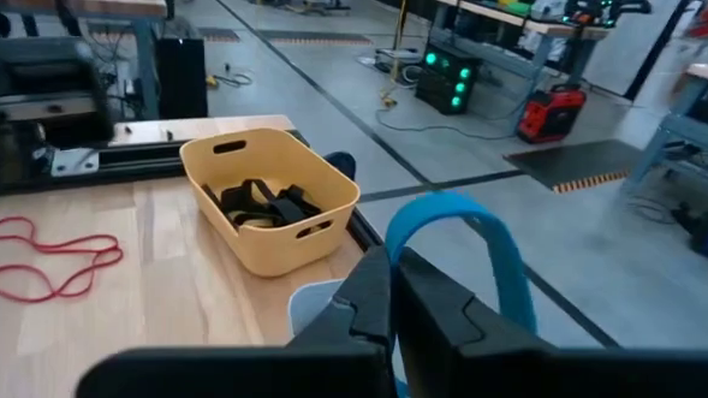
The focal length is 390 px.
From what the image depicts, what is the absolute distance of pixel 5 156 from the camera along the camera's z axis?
0.17 m

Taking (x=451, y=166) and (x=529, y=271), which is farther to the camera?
(x=451, y=166)

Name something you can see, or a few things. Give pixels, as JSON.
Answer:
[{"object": "blue rubber band", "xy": [451, 247]}]

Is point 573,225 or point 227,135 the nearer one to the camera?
point 227,135

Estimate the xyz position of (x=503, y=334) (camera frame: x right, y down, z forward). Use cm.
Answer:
(2.3, 2.1, 6.1)

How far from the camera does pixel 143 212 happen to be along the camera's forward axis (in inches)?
18.74

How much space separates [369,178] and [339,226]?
1826 mm

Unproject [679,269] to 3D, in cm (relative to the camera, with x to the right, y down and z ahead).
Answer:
(163.1, 35.6, 196.1)

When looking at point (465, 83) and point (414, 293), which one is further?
point (465, 83)

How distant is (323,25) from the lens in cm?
534.5

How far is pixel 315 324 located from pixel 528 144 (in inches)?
128.07

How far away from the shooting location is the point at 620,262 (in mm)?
1938

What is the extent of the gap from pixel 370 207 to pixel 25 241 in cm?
165.1

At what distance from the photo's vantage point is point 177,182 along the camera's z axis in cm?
54.0

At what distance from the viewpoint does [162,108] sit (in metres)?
2.15

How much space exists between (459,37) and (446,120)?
0.76m

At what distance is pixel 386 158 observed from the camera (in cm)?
248.3

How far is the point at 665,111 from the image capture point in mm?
3902
